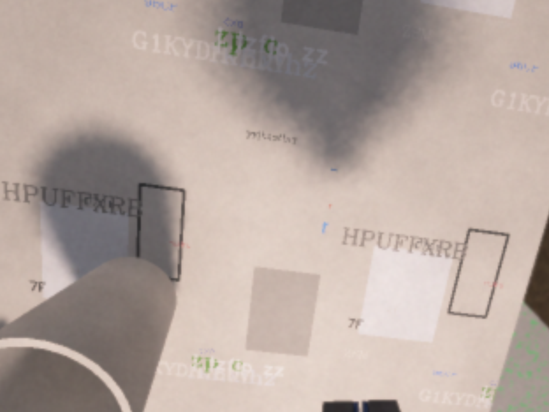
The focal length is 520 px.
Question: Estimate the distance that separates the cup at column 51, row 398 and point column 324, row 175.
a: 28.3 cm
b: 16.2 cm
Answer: b: 16.2 cm

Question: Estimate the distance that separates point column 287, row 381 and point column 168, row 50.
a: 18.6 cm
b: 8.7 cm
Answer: a: 18.6 cm

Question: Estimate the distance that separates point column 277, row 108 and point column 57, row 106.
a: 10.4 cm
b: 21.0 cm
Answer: a: 10.4 cm

